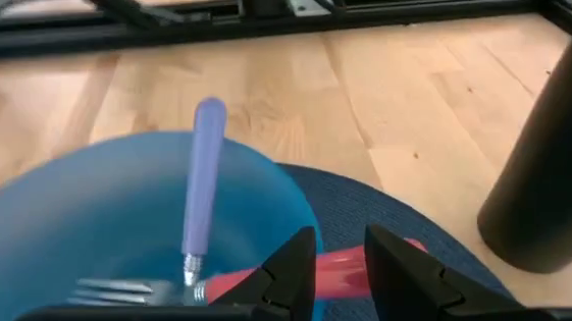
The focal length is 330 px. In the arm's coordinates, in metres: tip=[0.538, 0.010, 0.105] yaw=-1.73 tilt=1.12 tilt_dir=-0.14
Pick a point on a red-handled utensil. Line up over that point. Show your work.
Red-handled utensil: at (339, 273)
Going straight down, the gripper lands at: (338, 254)
Error right in the picture ~ 0.000 m
Error up in the picture ~ -0.007 m
Picture right, in the arm's axes = (cos(yaw), sin(yaw)) = (cos(-1.73), sin(-1.73)) = (-0.159, -0.987)
Picture up, in the arm's axes = (-sin(yaw), cos(yaw)) = (0.987, -0.159)
Move = error right * picture right + error up * picture up = 0.000 * (-0.159, -0.987) + (-0.007) * (0.987, -0.159) = (-0.007, 0.001) m
Target = tip + move = (0.538, 0.010) + (-0.007, 0.001) = (0.531, 0.011) m
Distance to move = sqrt((-0.007)**2 + 0.001**2) = 0.007 m
Lined up before the move (within 0.02 m)? 0.007 < 0.02, so yes
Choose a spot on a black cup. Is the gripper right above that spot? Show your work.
Black cup: at (565, 158)
Going straight down, the gripper lands at: (338, 254)
Error right in the picture ~ 0.104 m
Error up in the picture ~ 0.046 m
Picture right, in the arm's axes = (cos(yaw), sin(yaw)) = (cos(-1.73), sin(-1.73)) = (-0.159, -0.987)
Picture up, in the arm's axes = (-sin(yaw), cos(yaw)) = (0.987, -0.159)
Move = error right * picture right + error up * picture up = 0.104 * (-0.159, -0.987) + 0.046 * (0.987, -0.159) = (0.029, -0.110) m
Target = tip + move = (0.538, 0.010) + (0.029, -0.110) = (0.567, -0.100) m
Distance to move = sqrt(0.029**2 + (-0.110)**2) = 0.114 m
Lined up (within 0.02 m)? 0.114 >= 0.02, so no
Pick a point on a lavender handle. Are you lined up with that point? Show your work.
Lavender handle: at (201, 190)
Going straight down, the gripper lands at: (338, 254)
Error right in the picture ~ -0.067 m
Error up in the picture ~ 0.051 m
Picture right, in the arm's axes = (cos(yaw), sin(yaw)) = (cos(-1.73), sin(-1.73)) = (-0.159, -0.987)
Picture up, in the arm's axes = (-sin(yaw), cos(yaw)) = (0.987, -0.159)
Move = error right * picture right + error up * picture up = -0.067 * (-0.159, -0.987) + 0.051 * (0.987, -0.159) = (0.061, 0.058) m
Target = tip + move = (0.538, 0.010) + (0.061, 0.058) = (0.599, 0.068) m
Distance to move = sqrt(0.061**2 + 0.058**2) = 0.084 m
Lined up (within 0.02 m)? 0.084 >= 0.02, so no
